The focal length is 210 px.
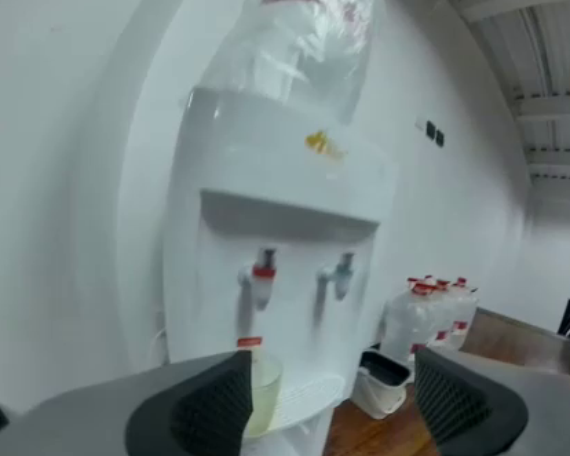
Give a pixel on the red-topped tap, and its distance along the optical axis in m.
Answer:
(260, 272), 0.221 m

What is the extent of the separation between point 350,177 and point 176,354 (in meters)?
0.33

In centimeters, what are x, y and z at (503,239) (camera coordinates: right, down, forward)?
(297.9, 6.6, 190.7)

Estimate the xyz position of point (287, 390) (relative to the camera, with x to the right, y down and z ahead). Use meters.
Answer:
(-0.007, 0.263, 0.282)

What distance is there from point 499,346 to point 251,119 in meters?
2.38

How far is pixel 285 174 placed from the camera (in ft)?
0.80

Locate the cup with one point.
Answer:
(260, 390)

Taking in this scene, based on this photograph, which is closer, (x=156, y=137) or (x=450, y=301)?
(x=156, y=137)

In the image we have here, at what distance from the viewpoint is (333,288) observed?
0.33 meters

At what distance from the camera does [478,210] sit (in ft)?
4.76

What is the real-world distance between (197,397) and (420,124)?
1.46m

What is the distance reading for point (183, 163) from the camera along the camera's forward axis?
0.673ft

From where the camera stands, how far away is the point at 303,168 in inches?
9.90

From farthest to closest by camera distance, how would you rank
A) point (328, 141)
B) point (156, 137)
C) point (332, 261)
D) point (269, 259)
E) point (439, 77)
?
point (439, 77)
point (156, 137)
point (332, 261)
point (328, 141)
point (269, 259)

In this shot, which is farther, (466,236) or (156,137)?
(466,236)

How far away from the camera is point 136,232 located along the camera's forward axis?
1.838ft

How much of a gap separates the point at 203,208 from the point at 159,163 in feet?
1.52

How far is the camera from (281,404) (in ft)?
0.84

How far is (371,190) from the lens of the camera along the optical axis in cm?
30.0
